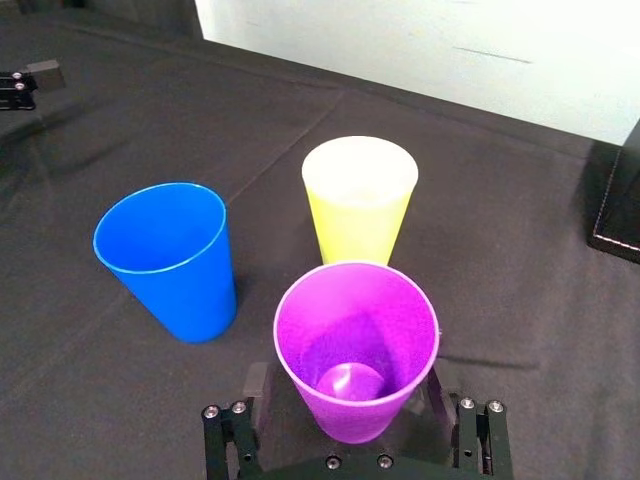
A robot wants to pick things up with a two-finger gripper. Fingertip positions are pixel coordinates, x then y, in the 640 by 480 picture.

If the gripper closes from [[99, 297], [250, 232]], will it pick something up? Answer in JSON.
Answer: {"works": true}

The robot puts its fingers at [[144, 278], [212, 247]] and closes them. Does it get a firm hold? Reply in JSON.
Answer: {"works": false, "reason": "too_narrow"}

